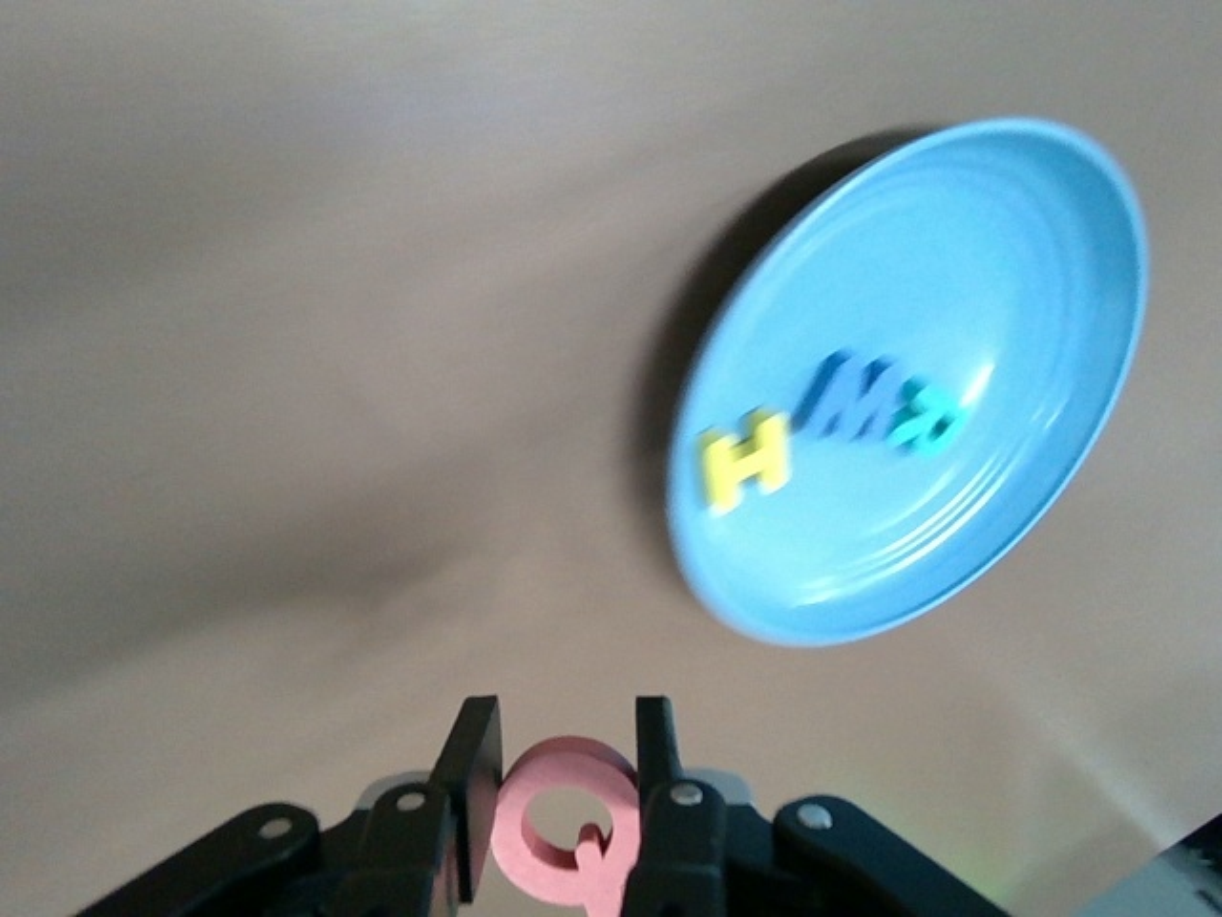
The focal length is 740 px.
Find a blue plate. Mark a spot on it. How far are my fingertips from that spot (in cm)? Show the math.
Where the fingertips would meet: at (566, 730), depth ≈ 16.4 cm
Blue plate: at (909, 371), depth ≈ 27.2 cm
Forward = object depth - fingertip depth = 27.2 - 16.4 = 10.8 cm
Right of the fingertips ≈ 12.0 cm
Down from the fingertips ≈ -9.3 cm
Straight-line distance = √(forward² + right² + down²) = √(10.8² + 12.0² + (-9.3)²) = 18.6 cm
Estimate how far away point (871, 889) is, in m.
0.092
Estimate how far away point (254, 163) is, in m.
0.169
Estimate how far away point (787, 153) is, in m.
0.217
